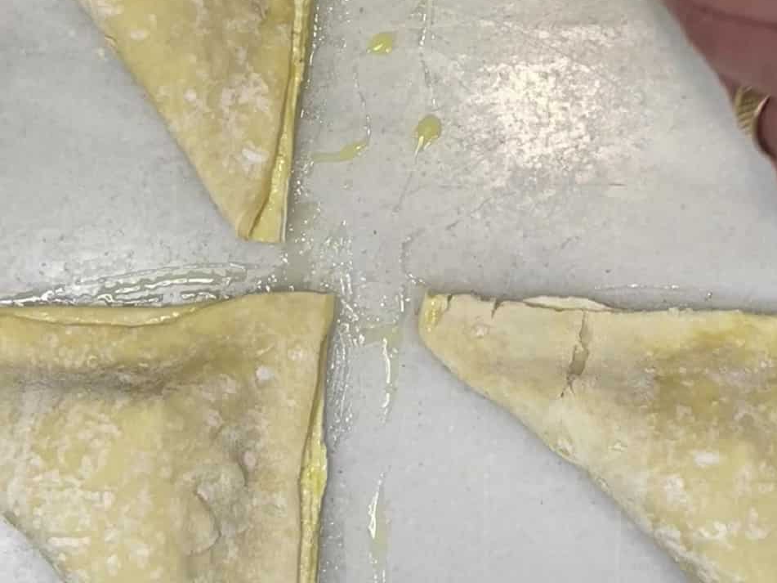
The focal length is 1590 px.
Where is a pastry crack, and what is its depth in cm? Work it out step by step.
Location: (578, 357)
Edge pixels: (564, 397), (587, 314)
Apparent size = sqrt((587 - 564)^2 + (397 - 314)^2) = 86 px
Real size: about 2.1 cm
Distance from the camera = focal length * real size / apparent size = 1590 * 2.1 / 86 = 38.8 cm
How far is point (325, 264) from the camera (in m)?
0.413
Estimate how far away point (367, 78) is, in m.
0.417
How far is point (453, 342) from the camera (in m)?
0.397
